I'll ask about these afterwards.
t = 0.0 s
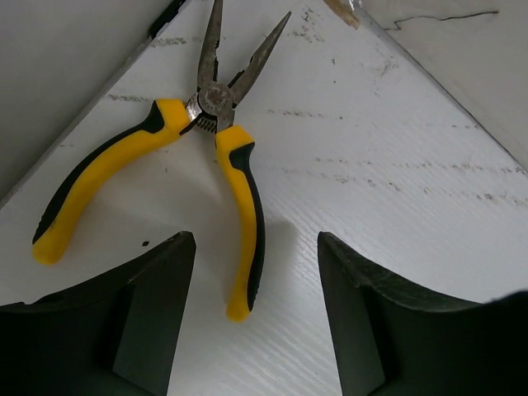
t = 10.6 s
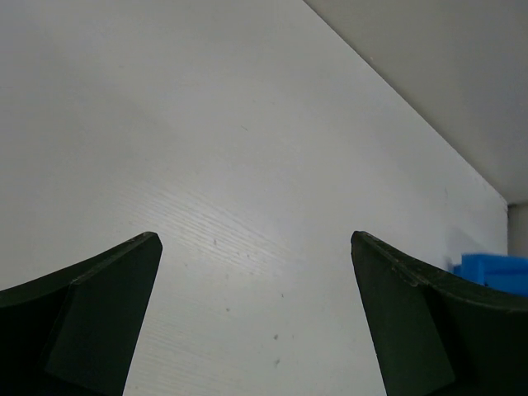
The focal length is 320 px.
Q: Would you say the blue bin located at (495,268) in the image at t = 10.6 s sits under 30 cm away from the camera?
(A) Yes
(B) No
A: B
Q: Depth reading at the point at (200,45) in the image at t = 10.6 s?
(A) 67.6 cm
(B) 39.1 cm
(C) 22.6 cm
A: B
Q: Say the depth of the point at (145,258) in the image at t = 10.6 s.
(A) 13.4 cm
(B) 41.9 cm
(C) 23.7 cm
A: A
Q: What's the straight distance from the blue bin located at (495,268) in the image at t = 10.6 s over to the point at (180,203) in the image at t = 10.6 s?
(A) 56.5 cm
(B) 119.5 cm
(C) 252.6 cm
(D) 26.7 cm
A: A
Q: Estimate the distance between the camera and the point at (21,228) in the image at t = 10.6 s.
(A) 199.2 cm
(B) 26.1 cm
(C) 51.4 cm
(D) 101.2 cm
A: B
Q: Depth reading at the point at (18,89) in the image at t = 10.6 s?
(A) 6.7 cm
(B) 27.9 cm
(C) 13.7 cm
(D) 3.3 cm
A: B
